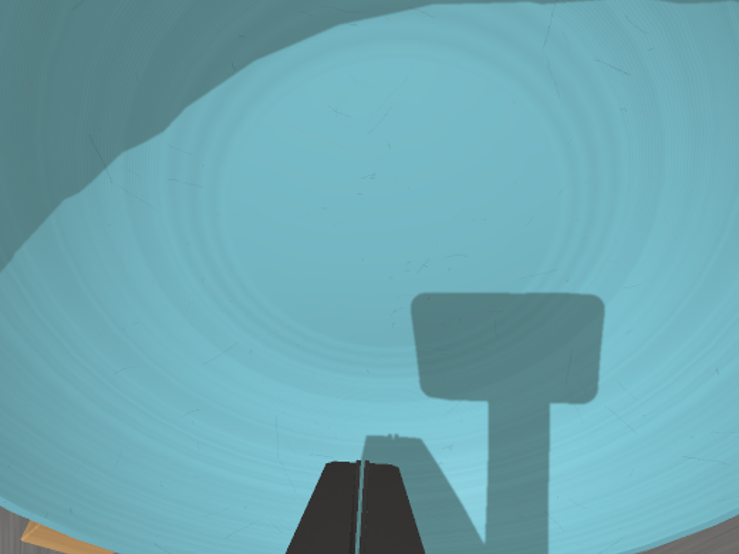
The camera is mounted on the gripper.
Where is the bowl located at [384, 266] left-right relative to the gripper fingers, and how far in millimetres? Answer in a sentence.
The side-to-side move that centers the gripper on the bowl located at [384, 266] is 4 mm to the right.
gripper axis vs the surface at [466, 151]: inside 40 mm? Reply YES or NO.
NO
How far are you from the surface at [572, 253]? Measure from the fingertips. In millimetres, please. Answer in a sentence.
The Euclidean distance from the gripper fingertips to the surface at [572, 253] is 65 mm.
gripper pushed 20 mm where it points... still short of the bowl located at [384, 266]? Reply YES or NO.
YES
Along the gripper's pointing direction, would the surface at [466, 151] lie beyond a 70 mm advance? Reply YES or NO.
NO
